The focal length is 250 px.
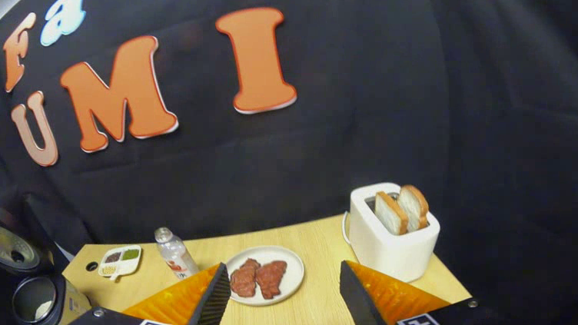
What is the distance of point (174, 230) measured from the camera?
0.73 meters

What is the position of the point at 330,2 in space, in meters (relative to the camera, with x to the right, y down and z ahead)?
(0.113, -0.473, 0.510)

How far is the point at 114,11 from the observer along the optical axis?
0.42 meters

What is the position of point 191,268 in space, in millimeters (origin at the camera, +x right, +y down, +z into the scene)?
(-220, 278, 484)

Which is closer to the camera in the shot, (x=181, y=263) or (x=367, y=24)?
(x=181, y=263)

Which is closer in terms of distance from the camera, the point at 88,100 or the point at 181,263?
the point at 181,263

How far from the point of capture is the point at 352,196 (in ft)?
1.75

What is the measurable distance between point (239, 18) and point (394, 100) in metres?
0.49

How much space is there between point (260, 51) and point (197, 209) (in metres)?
0.54

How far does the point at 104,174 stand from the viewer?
617 mm

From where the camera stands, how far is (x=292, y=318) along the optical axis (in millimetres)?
394

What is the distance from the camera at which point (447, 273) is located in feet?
1.33

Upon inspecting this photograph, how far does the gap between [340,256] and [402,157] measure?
1.272 ft

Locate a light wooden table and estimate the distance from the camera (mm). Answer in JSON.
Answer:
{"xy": [315, 322], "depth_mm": 377}

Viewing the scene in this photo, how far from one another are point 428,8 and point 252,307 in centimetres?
102.0

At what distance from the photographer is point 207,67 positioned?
544 mm

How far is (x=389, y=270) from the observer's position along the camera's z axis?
0.39 metres

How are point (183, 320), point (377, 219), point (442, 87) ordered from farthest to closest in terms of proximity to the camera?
point (442, 87) → point (377, 219) → point (183, 320)
